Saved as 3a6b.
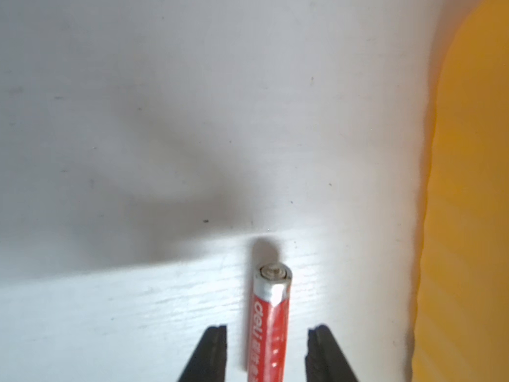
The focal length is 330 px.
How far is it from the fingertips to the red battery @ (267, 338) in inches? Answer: The distance from the fingertips to the red battery @ (267, 338) is 0.8 inches.
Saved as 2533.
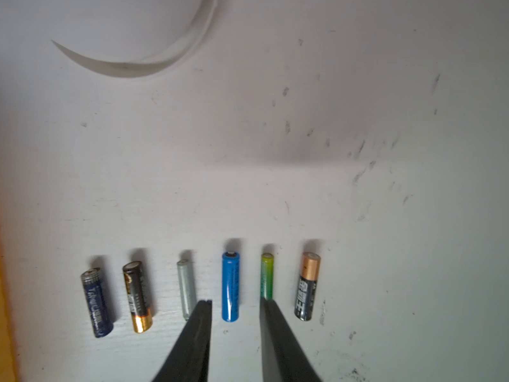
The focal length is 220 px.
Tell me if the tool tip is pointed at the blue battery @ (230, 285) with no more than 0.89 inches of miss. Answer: no
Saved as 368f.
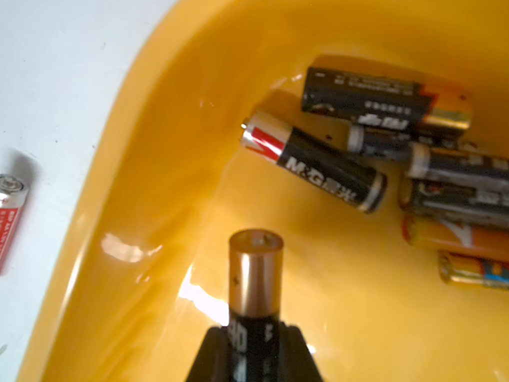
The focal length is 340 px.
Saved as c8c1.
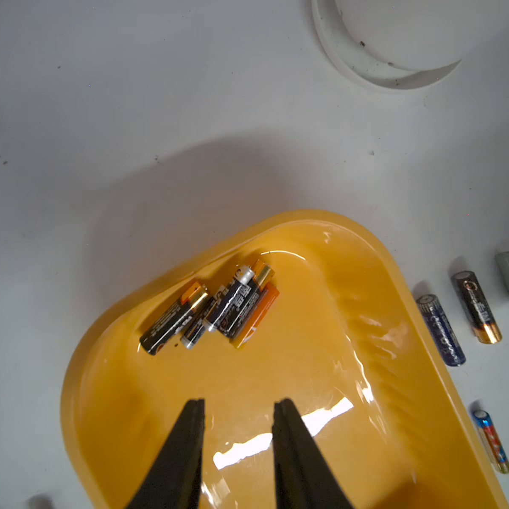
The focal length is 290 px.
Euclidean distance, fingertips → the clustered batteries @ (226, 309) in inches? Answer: Right now, the clustered batteries @ (226, 309) are 3.1 inches from the gripper tips.
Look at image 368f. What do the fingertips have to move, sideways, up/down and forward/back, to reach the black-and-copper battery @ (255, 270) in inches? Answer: The three-part move needed to put the fingertips on the black-and-copper battery @ (255, 270) is 0.1 inches to the right, 1.2 inches up and 0.1 inches back.
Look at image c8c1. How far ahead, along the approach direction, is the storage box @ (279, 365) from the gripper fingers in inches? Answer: Ignoring sideways offset, the storage box @ (279, 365) is ahead of the fingertips along the tool axis by 3.0 inches.
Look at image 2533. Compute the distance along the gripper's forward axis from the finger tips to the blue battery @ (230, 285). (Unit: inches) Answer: The fingertips would draw level with the blue battery @ (230, 285) after a forward move of 2.1 inches.
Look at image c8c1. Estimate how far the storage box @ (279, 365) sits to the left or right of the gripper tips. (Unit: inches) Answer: The side-to-side move that centers the gripper on the storage box @ (279, 365) is 1.0 inches to the right.
